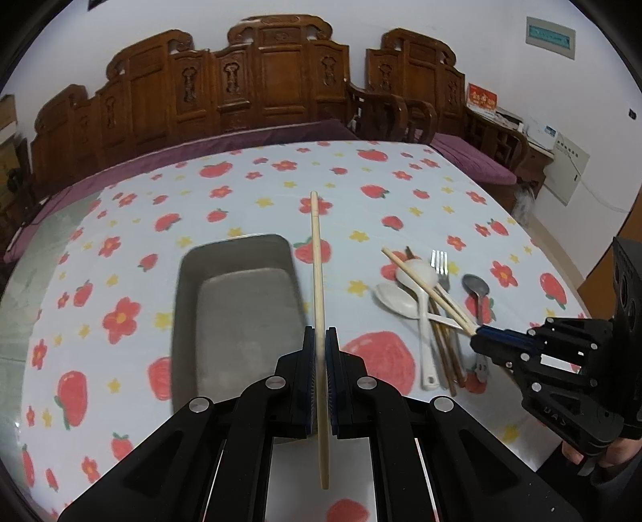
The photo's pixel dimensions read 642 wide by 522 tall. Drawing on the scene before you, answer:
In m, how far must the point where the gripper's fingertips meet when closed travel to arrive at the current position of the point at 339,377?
0.048

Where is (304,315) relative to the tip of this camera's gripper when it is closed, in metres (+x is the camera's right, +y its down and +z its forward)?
(-0.016, 0.010, 0.126)

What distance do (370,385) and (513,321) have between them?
0.312m

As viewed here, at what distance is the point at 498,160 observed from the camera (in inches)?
39.99

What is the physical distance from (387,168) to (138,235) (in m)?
0.536

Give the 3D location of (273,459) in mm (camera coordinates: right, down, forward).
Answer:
(-41, 160, 166)

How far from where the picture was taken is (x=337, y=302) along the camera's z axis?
0.278 metres

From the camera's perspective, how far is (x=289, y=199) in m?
0.410

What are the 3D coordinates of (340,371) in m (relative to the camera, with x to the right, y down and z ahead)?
(0.007, 0.036, 0.086)

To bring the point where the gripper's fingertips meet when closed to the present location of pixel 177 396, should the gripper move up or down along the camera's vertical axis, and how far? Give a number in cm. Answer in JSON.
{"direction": "down", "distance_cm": 6.3}

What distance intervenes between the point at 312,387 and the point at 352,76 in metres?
1.472

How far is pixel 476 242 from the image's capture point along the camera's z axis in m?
0.365

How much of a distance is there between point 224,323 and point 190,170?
44.4 cm

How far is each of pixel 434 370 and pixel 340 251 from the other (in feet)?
0.628

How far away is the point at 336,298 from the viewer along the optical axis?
0.282 meters

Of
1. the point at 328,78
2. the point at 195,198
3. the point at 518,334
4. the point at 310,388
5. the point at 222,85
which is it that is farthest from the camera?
the point at 328,78

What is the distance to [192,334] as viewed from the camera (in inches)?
9.00

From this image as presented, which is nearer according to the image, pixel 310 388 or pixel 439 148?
pixel 310 388

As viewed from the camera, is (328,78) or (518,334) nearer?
(518,334)

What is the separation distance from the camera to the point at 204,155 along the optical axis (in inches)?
32.46

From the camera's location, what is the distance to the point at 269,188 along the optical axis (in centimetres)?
43.4

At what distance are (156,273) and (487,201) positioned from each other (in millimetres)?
671

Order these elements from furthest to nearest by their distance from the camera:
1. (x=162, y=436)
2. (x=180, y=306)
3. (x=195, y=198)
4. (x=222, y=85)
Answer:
(x=222, y=85) > (x=195, y=198) > (x=180, y=306) > (x=162, y=436)

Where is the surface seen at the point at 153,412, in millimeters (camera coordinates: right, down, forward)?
(-169, 140, 176)

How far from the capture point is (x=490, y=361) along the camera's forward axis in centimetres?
22.6

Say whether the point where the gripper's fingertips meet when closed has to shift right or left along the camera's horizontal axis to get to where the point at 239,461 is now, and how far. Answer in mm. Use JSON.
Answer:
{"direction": "left", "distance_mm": 20}

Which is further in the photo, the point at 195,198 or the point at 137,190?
the point at 137,190
